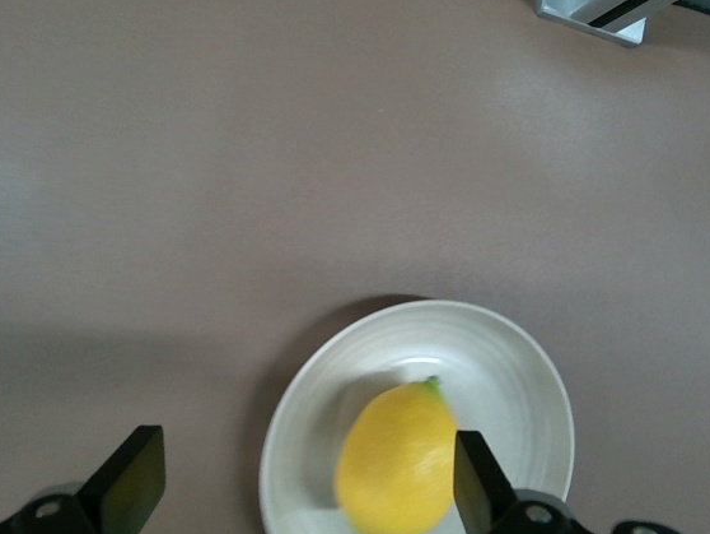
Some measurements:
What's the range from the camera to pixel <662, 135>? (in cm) 35
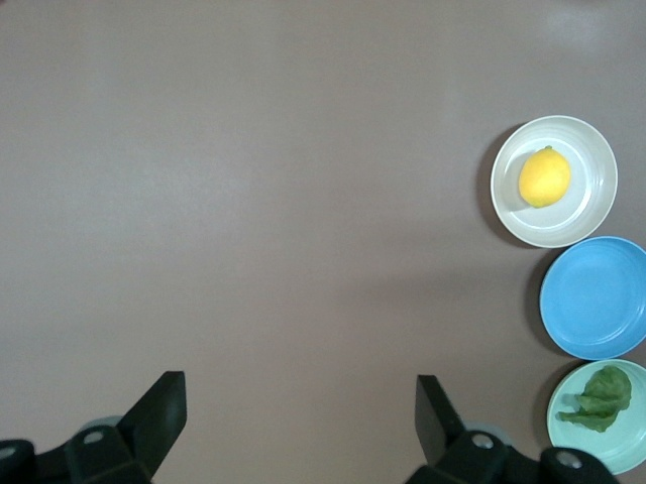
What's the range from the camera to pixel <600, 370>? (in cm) 63
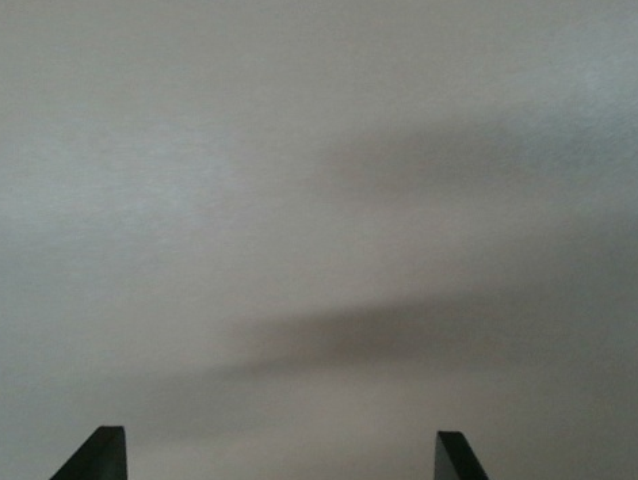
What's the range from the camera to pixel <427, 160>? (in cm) 24
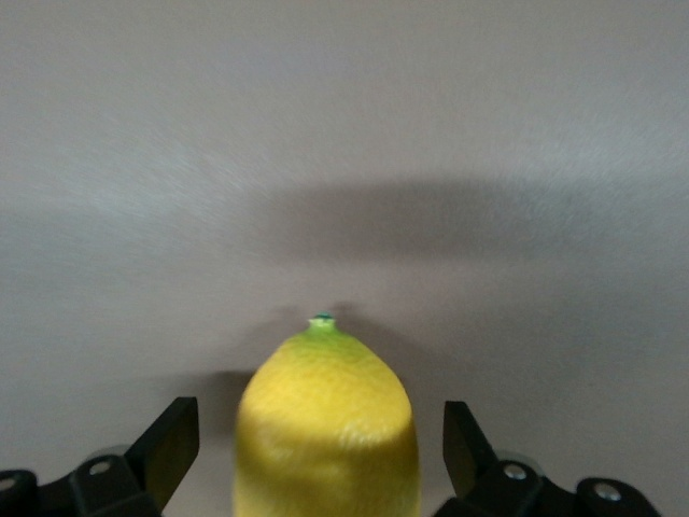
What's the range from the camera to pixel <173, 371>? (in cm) 17
